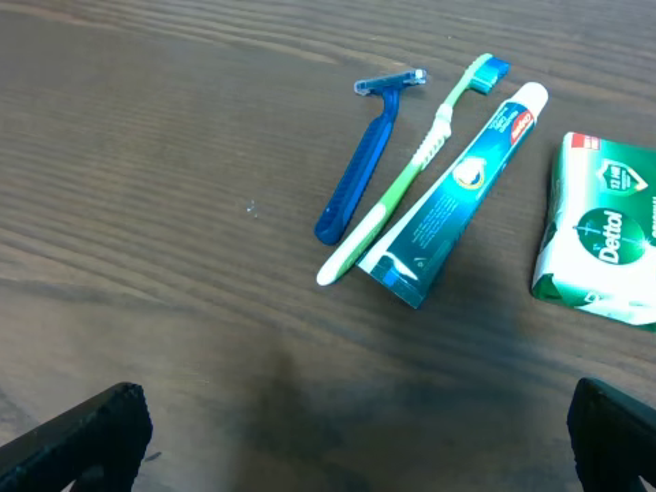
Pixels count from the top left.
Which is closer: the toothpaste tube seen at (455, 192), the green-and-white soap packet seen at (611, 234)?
green-and-white soap packet

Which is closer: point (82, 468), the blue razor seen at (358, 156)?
point (82, 468)

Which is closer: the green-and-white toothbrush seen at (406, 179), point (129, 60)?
green-and-white toothbrush seen at (406, 179)

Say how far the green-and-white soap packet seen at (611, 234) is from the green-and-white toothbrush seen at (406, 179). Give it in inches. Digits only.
3.8

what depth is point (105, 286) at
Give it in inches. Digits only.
8.5

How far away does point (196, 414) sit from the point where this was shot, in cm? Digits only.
18.3

